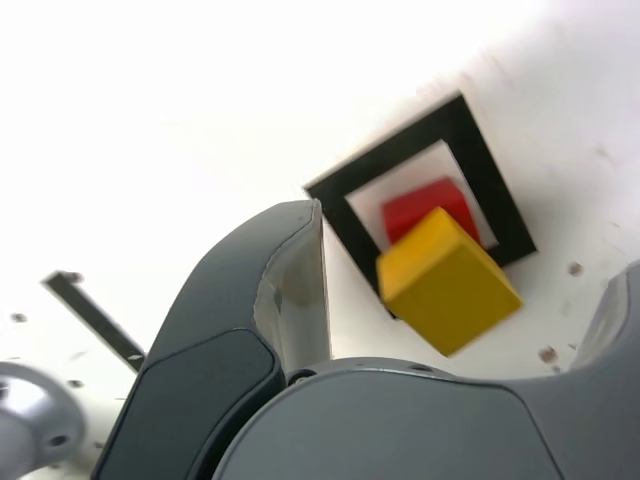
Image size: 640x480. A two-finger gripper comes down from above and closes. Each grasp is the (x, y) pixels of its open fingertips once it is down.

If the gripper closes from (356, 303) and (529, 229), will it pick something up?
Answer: Yes

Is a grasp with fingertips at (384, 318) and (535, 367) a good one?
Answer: No

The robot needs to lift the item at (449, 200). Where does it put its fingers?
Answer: [[368, 296], [514, 239]]

